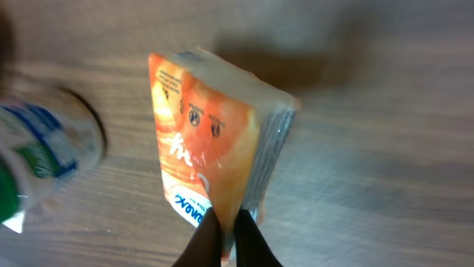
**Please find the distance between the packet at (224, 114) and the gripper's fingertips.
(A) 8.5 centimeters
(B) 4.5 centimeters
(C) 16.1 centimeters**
B

